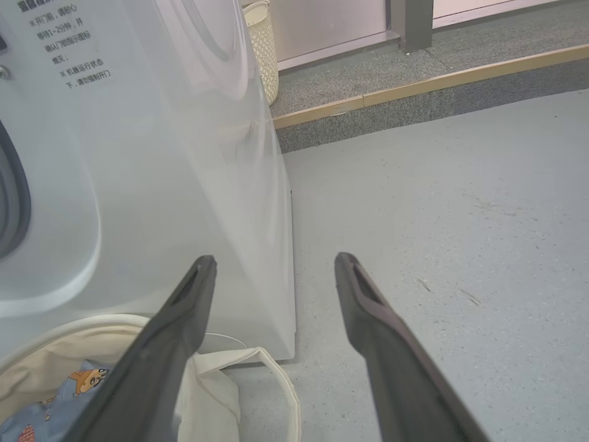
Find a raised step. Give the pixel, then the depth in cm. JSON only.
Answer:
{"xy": [467, 77], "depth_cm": 81.3}

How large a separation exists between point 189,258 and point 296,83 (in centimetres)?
90.5

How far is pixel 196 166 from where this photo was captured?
213 mm

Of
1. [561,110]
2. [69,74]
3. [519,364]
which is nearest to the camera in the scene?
[69,74]

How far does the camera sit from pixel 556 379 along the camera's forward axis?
1.270 ft

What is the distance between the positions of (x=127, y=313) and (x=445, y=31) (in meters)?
1.19

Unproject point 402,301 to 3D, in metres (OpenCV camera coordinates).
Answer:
(0.175, 0.131, 0.508)

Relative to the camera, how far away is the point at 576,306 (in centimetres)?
44.4

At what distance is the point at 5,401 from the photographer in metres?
0.33

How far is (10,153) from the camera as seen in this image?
217 mm

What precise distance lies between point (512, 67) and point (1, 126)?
1025 mm

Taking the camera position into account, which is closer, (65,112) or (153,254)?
(65,112)

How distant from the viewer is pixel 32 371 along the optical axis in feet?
1.13

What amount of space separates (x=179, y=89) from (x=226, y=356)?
0.834 feet

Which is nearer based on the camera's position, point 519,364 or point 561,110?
point 519,364

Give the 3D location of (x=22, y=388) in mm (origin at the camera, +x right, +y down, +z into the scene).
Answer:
(-333, 206, 342)

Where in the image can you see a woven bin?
(261, 42)

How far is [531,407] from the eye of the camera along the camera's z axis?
372mm

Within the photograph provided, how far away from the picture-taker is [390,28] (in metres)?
1.06
